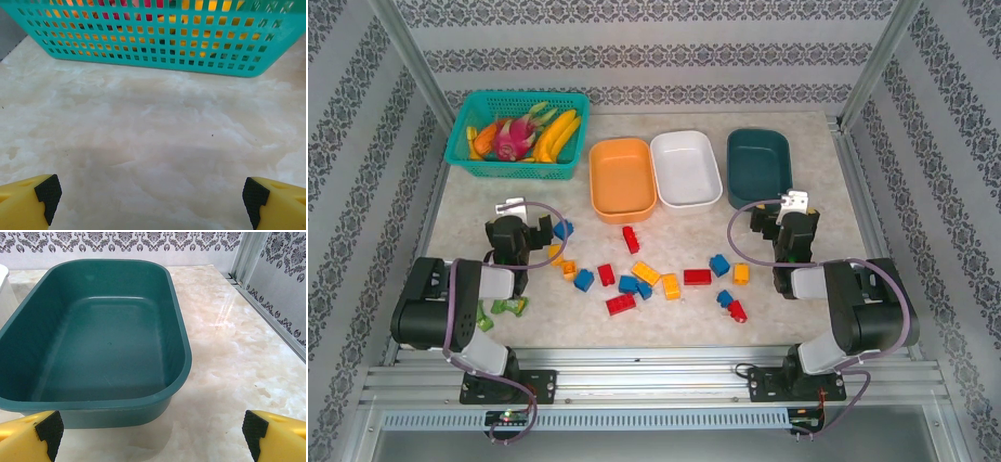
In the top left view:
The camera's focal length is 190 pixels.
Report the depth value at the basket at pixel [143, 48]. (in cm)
21.5 centimetres
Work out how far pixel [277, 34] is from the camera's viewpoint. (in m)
0.157 metres
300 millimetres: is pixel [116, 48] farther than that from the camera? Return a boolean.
false
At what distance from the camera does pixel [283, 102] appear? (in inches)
7.7 inches
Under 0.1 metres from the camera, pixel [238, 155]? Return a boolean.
false
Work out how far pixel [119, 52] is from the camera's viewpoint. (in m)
0.224 metres
